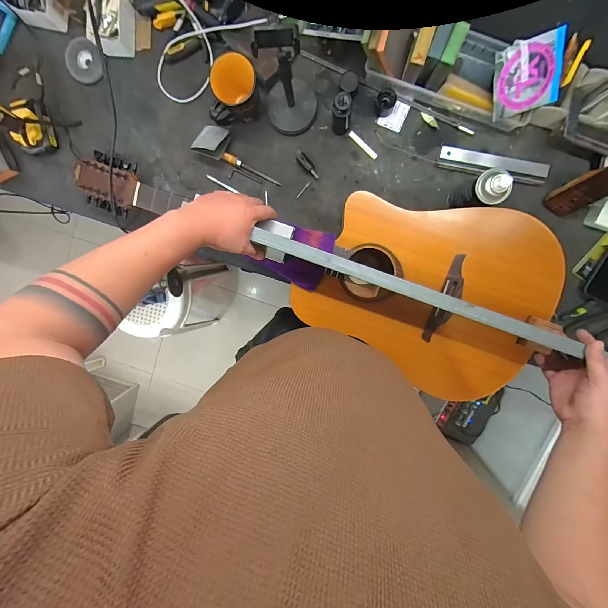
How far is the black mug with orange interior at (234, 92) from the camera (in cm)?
56.2
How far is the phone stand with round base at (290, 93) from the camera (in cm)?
50.3
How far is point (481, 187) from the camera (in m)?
0.517
